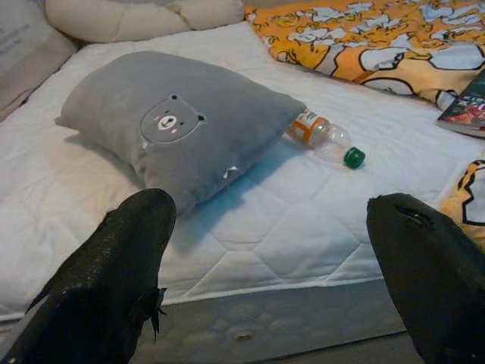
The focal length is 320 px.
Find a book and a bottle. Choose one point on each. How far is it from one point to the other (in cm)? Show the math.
Book: at (464, 117), depth ≈ 54.4 cm
Bottle: at (329, 139), depth ≈ 51.0 cm
Offset across the image ≈ 24.7 cm
Depth offset = 54.4 - 51.0 = 3.4 cm
Straight-line distance = √(offset across the image² + depth offset²) = √(24.7² + 3.4²) = 24.9 cm
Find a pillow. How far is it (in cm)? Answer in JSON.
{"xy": [189, 121], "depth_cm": 41.1}
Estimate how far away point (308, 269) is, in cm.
43.3
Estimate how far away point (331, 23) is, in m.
1.107
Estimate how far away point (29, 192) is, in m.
0.527
